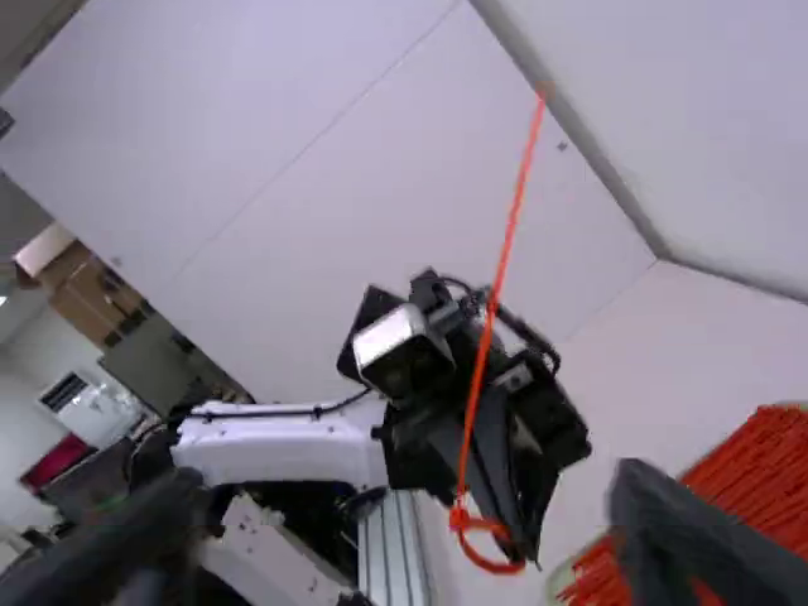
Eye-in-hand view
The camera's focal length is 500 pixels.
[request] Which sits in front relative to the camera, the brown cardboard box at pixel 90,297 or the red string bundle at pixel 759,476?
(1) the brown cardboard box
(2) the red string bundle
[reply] 2
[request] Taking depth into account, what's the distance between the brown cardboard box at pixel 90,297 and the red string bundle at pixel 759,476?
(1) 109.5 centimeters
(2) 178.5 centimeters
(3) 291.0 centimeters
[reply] 3
